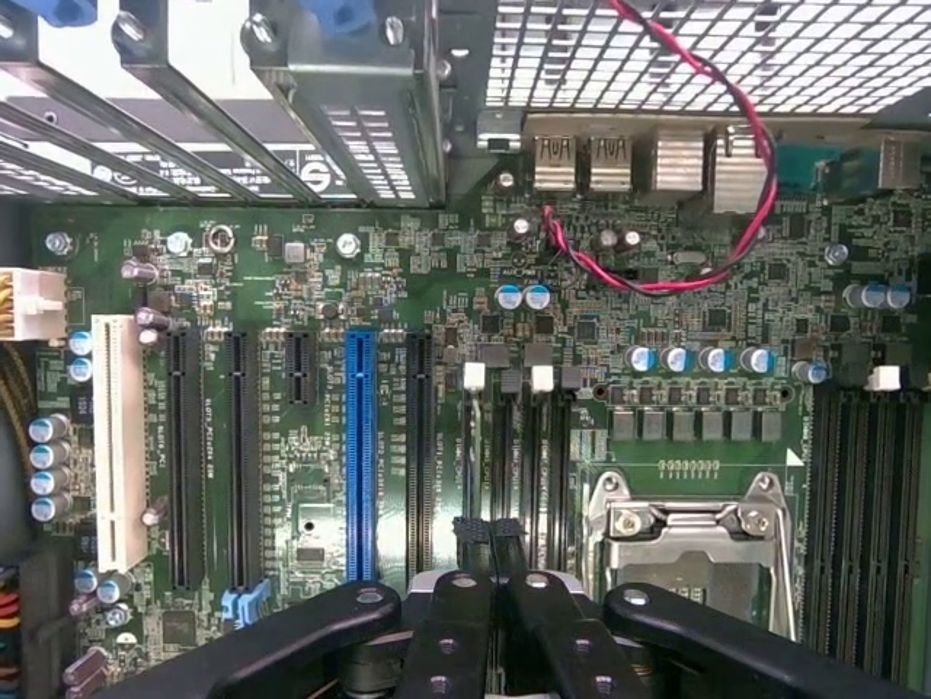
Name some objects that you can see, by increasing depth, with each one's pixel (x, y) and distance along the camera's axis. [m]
1. white power connector: [32, 302], 0.179 m
2. silver capacitor: [131, 270], 0.186 m
3. white PCI slot: [118, 372], 0.186 m
4. silver capacitor: [44, 430], 0.191 m
5. silver capacitor: [156, 511], 0.191 m
6. black expansion slot: [300, 347], 0.192 m
7. silver capacitor: [42, 456], 0.192 m
8. black expansion slot: [240, 348], 0.193 m
9. silver capacitor: [48, 508], 0.193 m
10. blue expansion slot: [360, 345], 0.193 m
11. silver capacitor: [54, 479], 0.193 m
12. black RAM slot: [184, 414], 0.195 m
13. black RAM slot: [419, 364], 0.195 m
14. silver capacitor: [115, 587], 0.196 m
15. black RAM slot: [502, 418], 0.199 m
16. green motherboard: [335, 389], 0.200 m
17. black RAM slot: [531, 462], 0.201 m
18. silver capacitor: [95, 660], 0.202 m
19. black RAM slot: [559, 507], 0.202 m
20. black expansion slot: [861, 564], 0.205 m

